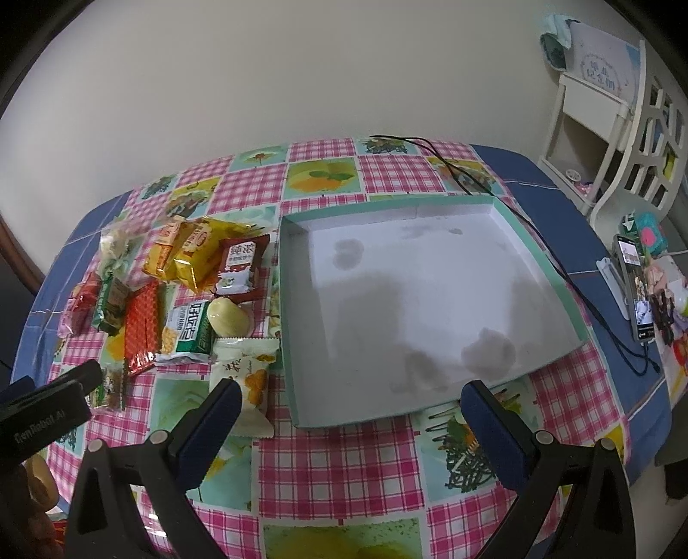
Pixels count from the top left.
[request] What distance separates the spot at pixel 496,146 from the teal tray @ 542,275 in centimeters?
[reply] Close to 43.6 centimeters.
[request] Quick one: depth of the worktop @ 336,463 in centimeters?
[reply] I'd estimate 17.2 centimeters.
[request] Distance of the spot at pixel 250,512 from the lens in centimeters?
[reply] The depth is 14.3 centimeters.
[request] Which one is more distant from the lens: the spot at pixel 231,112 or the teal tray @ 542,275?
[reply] I'd go with the spot at pixel 231,112.
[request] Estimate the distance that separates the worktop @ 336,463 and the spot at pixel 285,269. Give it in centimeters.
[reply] Roughly 19.0 centimeters in a straight line.
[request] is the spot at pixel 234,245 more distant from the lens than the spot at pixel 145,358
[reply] yes
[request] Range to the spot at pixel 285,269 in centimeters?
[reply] Approximately 26.7 centimeters.
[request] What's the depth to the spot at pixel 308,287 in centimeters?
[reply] 26.4 centimeters.
